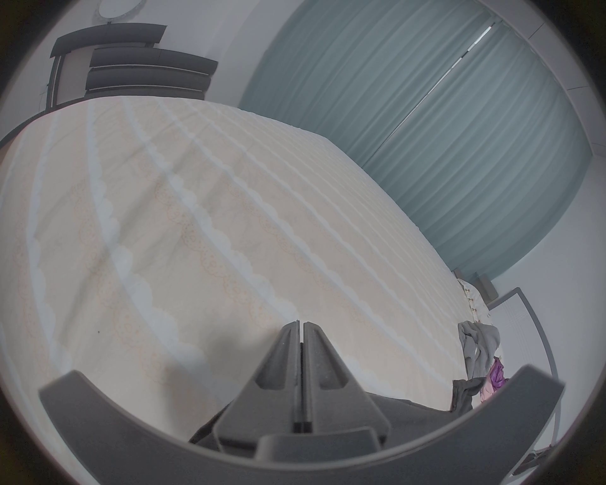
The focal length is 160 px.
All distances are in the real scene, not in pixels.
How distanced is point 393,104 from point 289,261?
1536 millimetres

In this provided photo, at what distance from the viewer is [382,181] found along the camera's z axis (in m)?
1.246

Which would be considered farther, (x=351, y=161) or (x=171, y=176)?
(x=351, y=161)

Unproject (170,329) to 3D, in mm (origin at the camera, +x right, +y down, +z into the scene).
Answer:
(-82, 54, 78)

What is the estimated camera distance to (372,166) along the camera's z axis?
123.6cm

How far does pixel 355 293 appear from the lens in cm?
19.4

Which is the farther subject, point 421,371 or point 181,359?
point 421,371

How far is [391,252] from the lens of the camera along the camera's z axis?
0.352m

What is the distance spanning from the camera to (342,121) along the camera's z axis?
3.873 ft

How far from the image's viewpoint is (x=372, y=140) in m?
1.145

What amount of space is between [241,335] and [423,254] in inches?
28.32

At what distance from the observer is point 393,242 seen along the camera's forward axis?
401 mm

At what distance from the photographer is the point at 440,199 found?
107.0 cm

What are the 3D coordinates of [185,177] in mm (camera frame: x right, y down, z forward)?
(-129, -73, 151)

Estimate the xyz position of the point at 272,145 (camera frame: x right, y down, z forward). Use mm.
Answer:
(-68, -226, 342)

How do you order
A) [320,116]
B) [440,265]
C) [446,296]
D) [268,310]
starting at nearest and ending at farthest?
[268,310]
[446,296]
[440,265]
[320,116]

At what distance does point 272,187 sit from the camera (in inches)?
9.07

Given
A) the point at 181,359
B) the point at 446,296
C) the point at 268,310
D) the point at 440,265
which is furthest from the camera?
the point at 440,265

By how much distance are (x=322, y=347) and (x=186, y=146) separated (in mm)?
279

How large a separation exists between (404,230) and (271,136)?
591 millimetres

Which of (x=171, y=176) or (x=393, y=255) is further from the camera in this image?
(x=393, y=255)

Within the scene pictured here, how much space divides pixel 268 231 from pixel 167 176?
128 mm
